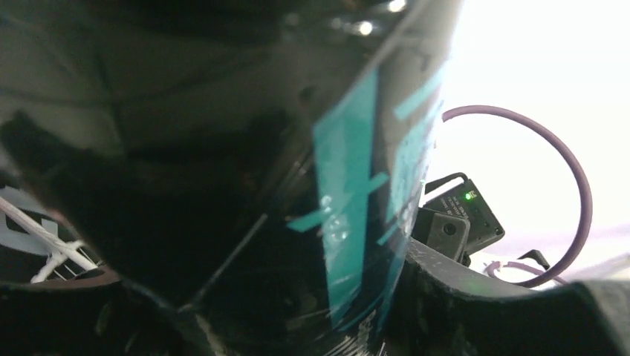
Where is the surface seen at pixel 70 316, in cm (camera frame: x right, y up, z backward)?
(-3.5, -2.0, -4.6)

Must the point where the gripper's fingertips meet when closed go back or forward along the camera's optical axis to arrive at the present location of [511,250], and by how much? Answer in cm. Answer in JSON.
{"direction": "forward", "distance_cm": 54.7}

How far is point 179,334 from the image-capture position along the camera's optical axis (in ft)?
0.238

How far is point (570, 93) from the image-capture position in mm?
621

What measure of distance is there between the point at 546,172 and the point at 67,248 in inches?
31.70

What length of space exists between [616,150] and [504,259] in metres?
0.416

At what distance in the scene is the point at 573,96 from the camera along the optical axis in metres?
0.621

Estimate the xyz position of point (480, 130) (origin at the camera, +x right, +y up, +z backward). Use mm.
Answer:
(353, 106, -678)

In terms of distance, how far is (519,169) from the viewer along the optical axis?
674 millimetres

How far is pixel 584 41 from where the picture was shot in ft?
1.973

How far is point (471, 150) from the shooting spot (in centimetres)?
68.7

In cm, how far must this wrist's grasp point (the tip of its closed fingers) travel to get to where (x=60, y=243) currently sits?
24.8

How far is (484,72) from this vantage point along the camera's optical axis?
65.6cm

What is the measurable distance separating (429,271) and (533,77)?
72.7 centimetres

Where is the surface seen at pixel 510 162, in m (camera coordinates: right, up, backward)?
(0.417, 0.037, -0.675)

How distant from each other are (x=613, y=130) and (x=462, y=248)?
2.149ft

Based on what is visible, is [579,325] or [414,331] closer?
[579,325]

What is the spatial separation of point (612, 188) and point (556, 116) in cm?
18.0

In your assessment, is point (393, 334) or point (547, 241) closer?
point (393, 334)

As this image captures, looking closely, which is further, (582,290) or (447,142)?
(447,142)

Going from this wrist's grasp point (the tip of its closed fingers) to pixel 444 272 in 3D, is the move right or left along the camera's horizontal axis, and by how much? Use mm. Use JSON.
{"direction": "right", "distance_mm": 38}

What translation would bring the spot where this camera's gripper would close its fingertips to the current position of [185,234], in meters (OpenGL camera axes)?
(-0.016, 0.008, 0.094)

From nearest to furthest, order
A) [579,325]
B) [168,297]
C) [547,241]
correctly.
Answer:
[579,325]
[168,297]
[547,241]

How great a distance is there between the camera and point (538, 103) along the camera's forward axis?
0.639m

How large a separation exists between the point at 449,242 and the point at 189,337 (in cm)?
16.9

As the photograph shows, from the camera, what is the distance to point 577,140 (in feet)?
2.072

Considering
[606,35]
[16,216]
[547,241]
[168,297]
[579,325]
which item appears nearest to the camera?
[579,325]
